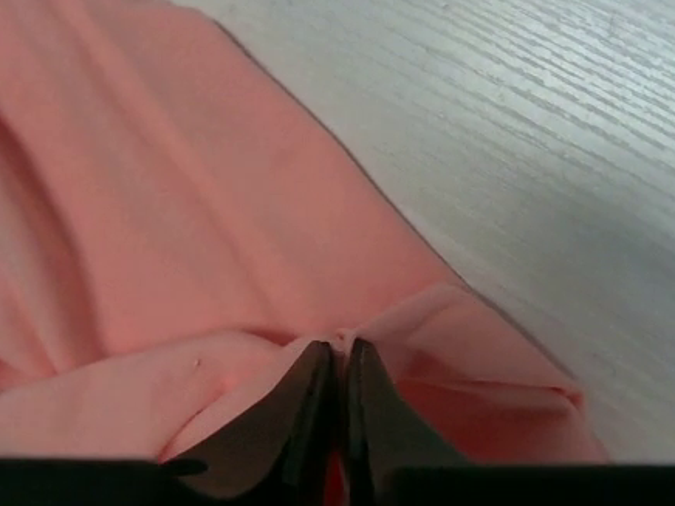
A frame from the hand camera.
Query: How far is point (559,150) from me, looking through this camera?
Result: About 15.7 cm
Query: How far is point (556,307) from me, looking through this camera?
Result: About 16.1 cm
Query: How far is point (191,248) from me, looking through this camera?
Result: About 20.2 cm
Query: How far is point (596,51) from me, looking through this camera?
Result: About 15.1 cm
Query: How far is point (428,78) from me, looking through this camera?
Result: About 16.9 cm
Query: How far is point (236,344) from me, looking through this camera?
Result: About 19.7 cm
